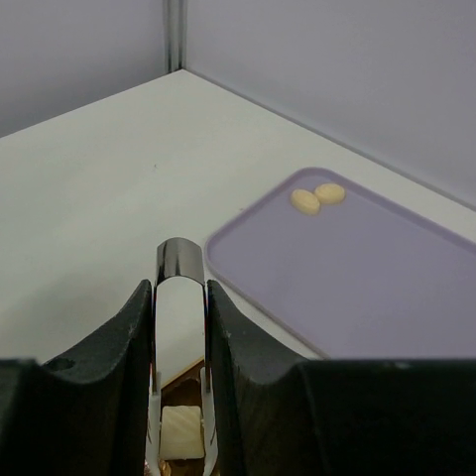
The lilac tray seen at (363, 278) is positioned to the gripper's right.
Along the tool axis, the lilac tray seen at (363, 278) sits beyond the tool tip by 5.3 in.
